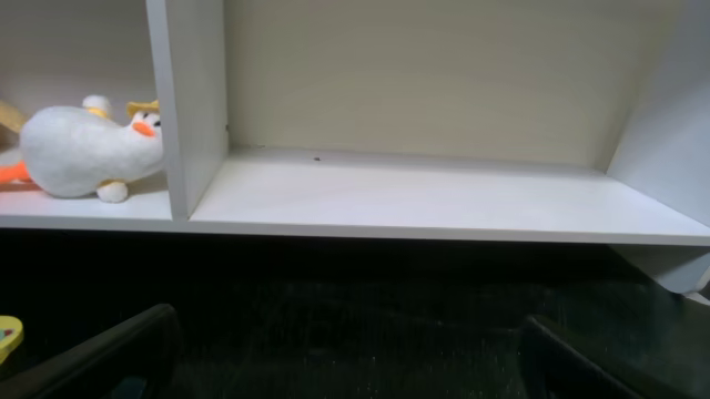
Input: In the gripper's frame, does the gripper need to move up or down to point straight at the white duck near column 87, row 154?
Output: down
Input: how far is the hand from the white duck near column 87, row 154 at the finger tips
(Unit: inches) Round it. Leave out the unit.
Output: 12
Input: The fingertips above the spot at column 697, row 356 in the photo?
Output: yes
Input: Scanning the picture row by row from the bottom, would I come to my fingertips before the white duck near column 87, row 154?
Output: yes
